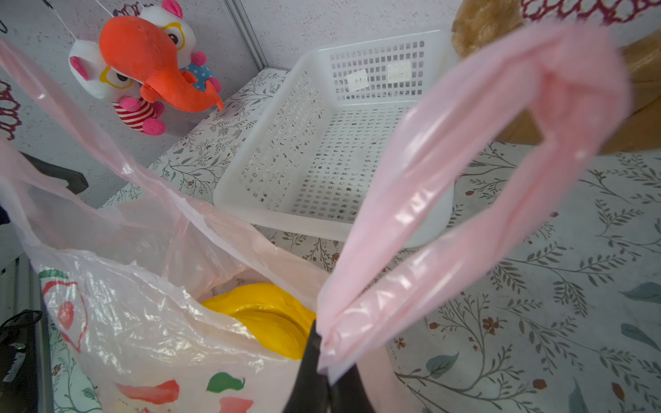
The distance from the camera to pixel (353, 159) comes out to 0.39 m.
From the camera's viewpoint, the farther of pixel (453, 371) and pixel (335, 45) is pixel (335, 45).
Along the camera's viewing axis, pixel (328, 328) is 0.08 m out.
The estimated distance from pixel (311, 79) to pixel (271, 113) is 0.13 m.
